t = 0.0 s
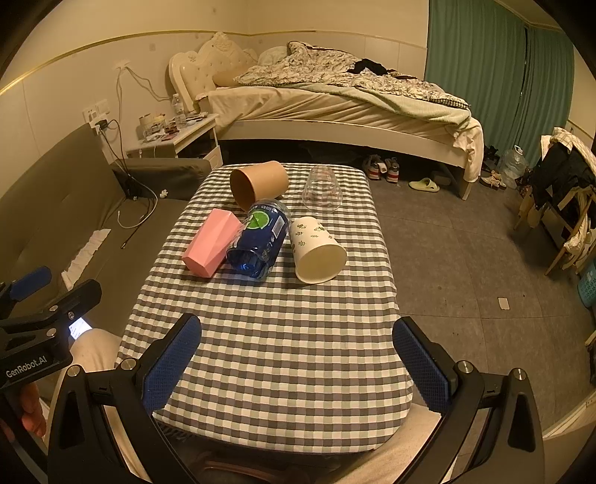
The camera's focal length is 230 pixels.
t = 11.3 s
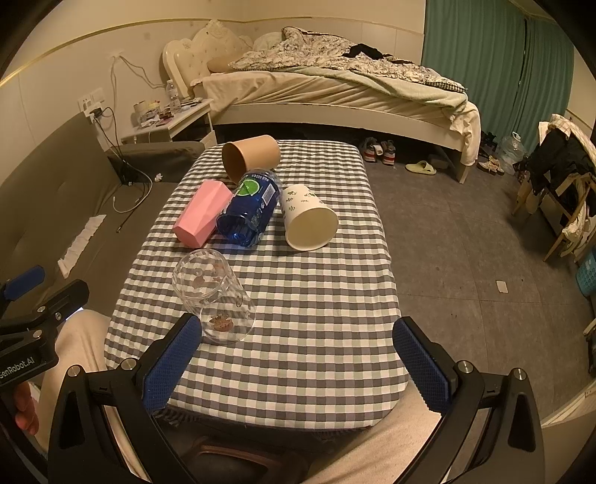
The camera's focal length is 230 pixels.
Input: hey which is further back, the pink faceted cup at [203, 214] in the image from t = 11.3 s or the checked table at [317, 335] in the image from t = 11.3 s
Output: The pink faceted cup.
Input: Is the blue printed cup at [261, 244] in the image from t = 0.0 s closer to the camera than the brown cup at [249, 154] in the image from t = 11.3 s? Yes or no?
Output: Yes.
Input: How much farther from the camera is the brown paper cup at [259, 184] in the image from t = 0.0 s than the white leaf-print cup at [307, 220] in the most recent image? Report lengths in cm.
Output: 10.2 centimetres.
